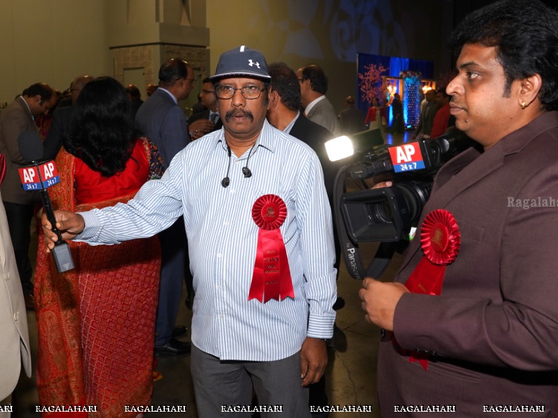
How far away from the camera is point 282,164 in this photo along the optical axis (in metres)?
1.78

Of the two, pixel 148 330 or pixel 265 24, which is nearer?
pixel 148 330

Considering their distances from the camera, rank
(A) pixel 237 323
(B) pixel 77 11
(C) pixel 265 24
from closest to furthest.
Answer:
1. (A) pixel 237 323
2. (B) pixel 77 11
3. (C) pixel 265 24

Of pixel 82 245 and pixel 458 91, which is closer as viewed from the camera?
pixel 458 91

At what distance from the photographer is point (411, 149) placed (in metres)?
1.33

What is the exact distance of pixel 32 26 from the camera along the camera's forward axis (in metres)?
8.55

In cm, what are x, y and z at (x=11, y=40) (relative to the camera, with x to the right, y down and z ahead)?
(-445, -282, 829)

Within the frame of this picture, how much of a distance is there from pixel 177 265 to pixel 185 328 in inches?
22.9

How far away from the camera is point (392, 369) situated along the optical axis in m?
1.35

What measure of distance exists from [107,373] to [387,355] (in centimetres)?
176

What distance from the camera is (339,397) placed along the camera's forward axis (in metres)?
3.13

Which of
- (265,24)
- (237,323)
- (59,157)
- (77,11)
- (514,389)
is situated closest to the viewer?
(514,389)

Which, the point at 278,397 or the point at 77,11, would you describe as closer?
the point at 278,397

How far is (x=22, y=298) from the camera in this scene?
5.70ft

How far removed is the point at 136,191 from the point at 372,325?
2.23m

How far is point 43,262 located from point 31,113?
2.46 metres

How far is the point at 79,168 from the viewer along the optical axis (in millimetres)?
2509

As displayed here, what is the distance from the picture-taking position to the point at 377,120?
16.7 m

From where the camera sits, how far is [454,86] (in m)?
1.21

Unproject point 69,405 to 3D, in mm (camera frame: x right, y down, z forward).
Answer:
(-1062, 998, 2636)

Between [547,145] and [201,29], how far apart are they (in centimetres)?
930

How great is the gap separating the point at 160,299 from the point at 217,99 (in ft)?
6.34

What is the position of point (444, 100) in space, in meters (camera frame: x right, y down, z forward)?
(2.46, -1.63, 8.11)
